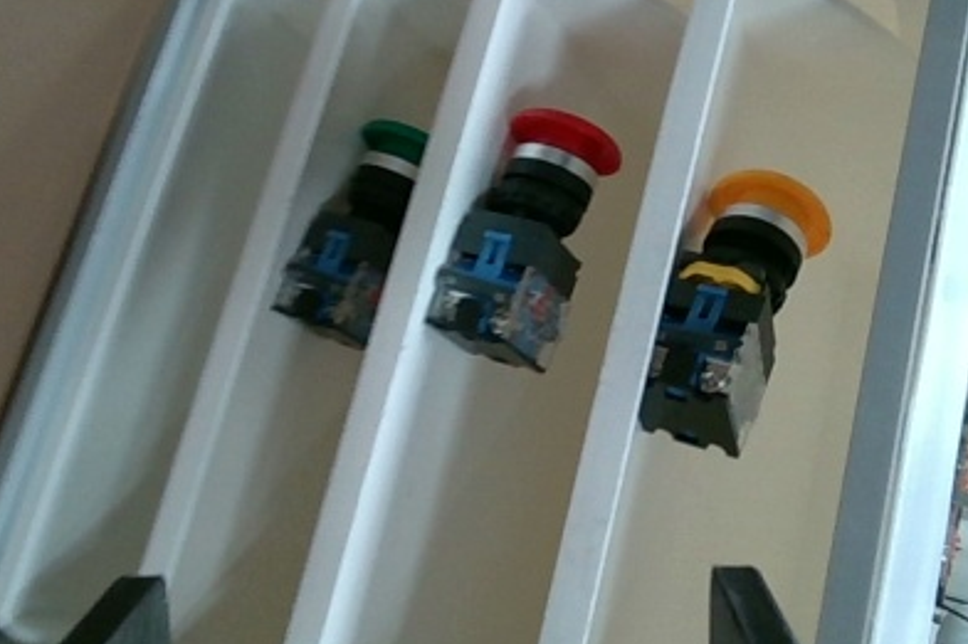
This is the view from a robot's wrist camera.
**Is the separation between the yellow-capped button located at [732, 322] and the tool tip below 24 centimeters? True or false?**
True

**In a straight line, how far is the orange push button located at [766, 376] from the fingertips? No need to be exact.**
14 centimeters.

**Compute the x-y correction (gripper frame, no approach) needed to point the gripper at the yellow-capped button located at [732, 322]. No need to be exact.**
7 centimeters right, then 3 centimeters up.

